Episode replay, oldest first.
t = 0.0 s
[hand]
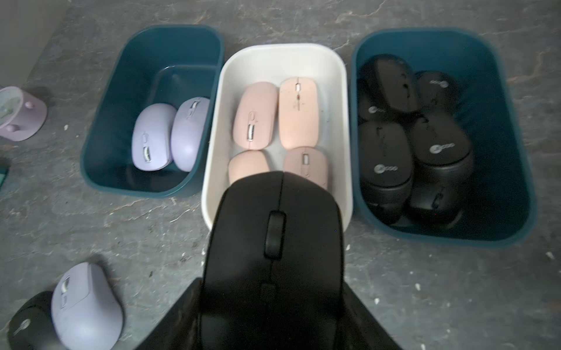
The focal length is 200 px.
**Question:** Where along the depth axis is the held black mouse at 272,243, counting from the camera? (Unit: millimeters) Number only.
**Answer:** 73

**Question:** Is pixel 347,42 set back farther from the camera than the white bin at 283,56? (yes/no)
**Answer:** yes

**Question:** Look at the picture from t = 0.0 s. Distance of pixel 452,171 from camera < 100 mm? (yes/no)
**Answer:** no

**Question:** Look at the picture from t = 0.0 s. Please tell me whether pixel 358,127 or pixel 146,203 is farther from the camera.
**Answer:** pixel 146,203

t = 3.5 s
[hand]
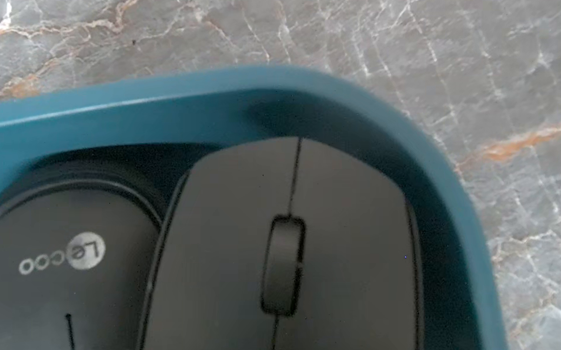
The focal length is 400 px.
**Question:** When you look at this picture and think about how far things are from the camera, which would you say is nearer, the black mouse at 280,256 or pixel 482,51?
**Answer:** black mouse at 280,256

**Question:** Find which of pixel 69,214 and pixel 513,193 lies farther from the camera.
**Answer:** pixel 513,193

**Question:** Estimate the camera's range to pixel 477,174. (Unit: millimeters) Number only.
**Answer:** 153

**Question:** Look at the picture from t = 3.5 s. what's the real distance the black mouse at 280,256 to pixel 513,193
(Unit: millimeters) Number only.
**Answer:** 116

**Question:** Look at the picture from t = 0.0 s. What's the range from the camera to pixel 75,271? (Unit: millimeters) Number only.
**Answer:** 259

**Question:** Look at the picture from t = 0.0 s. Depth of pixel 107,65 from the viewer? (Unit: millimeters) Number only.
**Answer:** 379

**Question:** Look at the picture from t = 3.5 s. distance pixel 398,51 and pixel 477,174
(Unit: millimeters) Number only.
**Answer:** 53

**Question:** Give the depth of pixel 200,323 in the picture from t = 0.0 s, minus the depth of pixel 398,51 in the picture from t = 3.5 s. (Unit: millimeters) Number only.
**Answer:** -86

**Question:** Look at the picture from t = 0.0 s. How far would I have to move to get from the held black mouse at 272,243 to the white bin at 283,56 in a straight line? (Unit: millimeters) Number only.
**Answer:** 257

